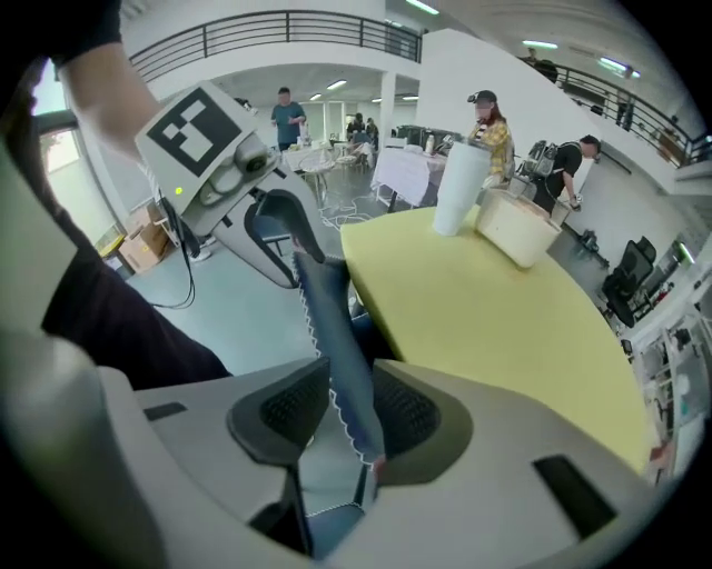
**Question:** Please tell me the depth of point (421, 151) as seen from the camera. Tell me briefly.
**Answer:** The distance between the lens and point (421, 151) is 141.2 centimeters.

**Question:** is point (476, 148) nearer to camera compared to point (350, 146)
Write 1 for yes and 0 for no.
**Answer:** 1

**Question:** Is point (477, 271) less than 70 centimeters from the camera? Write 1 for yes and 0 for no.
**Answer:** 1

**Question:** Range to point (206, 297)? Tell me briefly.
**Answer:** Seen from the camera, point (206, 297) lies at a depth of 119.2 centimeters.

